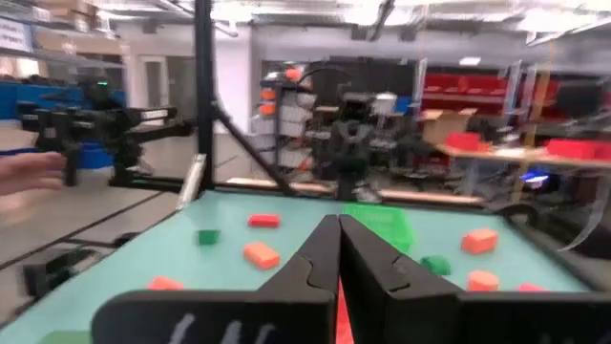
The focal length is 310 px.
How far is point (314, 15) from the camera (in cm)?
462.3
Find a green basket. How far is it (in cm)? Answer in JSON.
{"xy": [385, 220], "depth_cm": 59.9}
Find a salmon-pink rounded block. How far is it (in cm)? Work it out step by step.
Location: (482, 282)
Edge pixels: (468, 280), (498, 280)
Size in the image = 498 − 468 = 30 px
Actual size ≈ 3.4 cm
Distance from the camera = focal length × actual size ÷ size in the image = 310 × 3.4 ÷ 30 = 35.1 cm
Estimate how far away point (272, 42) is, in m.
4.77
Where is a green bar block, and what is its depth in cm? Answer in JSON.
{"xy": [208, 234], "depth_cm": 52.9}
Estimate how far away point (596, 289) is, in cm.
43.6
